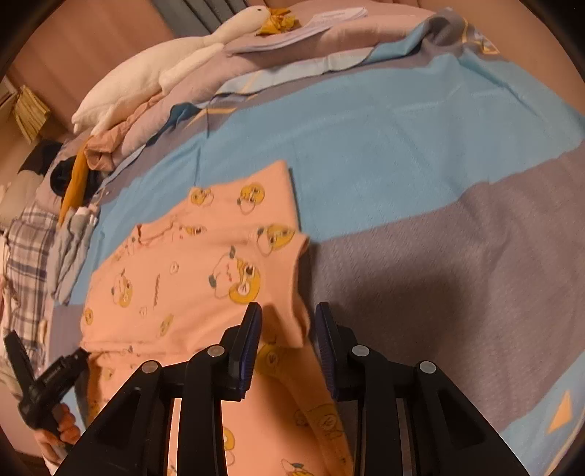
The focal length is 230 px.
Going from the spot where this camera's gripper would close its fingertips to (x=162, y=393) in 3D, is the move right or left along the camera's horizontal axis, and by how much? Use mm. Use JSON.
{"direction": "left", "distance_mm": 47}

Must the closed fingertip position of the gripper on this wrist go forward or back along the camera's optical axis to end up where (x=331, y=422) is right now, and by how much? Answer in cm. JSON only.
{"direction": "back", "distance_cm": 3.0}

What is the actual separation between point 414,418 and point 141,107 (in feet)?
2.65

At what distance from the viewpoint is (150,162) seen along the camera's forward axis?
1.123 ft

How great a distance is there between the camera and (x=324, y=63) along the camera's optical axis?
28.7 centimetres

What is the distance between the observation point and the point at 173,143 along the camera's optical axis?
0.32m

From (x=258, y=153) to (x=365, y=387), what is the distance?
0.24 meters

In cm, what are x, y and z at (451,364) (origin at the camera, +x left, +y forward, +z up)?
(-9.0, 9.2, -6.4)

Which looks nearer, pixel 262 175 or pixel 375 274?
pixel 375 274

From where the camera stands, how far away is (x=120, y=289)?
22.2 centimetres

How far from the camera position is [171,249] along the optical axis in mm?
212

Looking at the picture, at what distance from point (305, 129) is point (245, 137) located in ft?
0.27

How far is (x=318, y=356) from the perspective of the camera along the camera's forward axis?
12.7 cm

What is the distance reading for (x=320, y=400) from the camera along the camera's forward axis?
0.357ft

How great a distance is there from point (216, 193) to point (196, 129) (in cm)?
18.1

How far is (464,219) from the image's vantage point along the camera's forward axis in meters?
0.12

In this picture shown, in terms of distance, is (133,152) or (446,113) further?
(133,152)

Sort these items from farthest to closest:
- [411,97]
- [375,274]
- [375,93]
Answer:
[375,93] > [411,97] > [375,274]

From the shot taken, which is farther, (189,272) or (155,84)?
(155,84)

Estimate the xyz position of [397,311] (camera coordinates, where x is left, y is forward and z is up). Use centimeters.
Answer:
(-6.2, 11.9, -3.5)

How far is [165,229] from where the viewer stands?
0.24m

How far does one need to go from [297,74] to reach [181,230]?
1.037ft

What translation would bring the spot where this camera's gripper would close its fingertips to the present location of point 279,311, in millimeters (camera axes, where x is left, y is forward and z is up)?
(8, 7, 0)

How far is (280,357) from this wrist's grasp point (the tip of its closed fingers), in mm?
31

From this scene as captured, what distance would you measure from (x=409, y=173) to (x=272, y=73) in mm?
335

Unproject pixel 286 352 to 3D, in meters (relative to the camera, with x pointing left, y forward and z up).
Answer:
(0.003, 0.131, -0.062)

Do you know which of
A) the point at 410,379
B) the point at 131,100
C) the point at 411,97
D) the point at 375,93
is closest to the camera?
the point at 410,379
